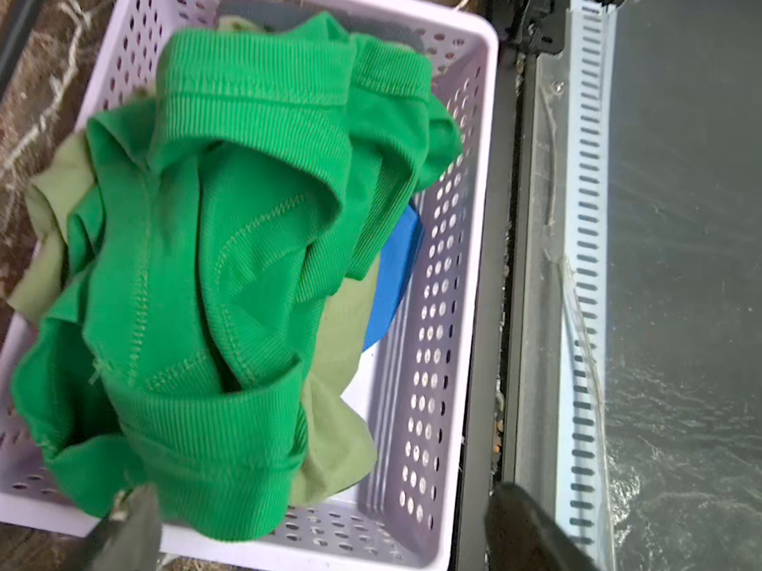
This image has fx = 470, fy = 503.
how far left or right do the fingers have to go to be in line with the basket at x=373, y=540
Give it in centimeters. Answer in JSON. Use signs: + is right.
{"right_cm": 3.3}
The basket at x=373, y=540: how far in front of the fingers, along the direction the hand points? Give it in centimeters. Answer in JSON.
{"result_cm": 11.0}
